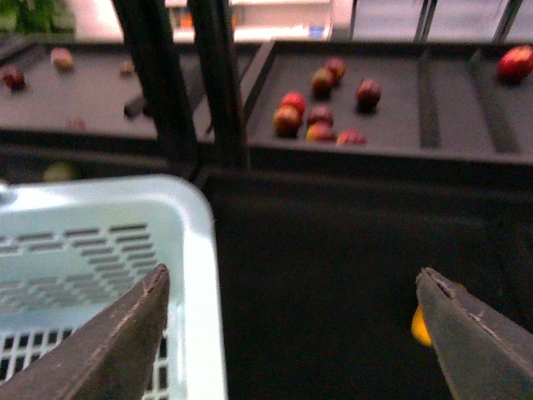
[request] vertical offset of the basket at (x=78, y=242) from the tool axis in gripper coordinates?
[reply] down by 73 mm
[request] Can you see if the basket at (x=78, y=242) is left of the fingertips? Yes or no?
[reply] yes
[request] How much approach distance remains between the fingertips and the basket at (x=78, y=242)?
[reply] 116 mm
